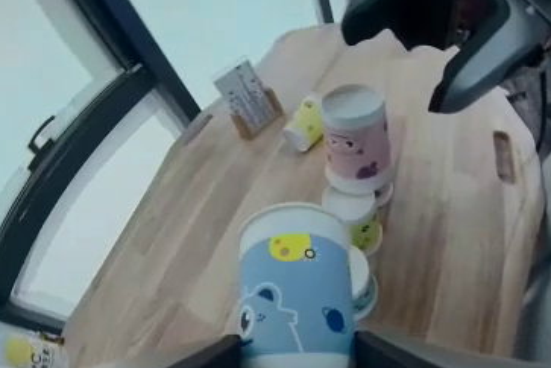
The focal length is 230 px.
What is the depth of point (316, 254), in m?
0.100
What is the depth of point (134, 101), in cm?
63.7
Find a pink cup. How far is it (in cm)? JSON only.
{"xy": [355, 134], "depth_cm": 17.4}
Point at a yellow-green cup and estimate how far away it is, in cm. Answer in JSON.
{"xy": [365, 227], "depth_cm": 22.4}
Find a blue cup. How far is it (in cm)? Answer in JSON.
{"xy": [298, 288], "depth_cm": 9.3}
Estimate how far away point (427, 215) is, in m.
0.273
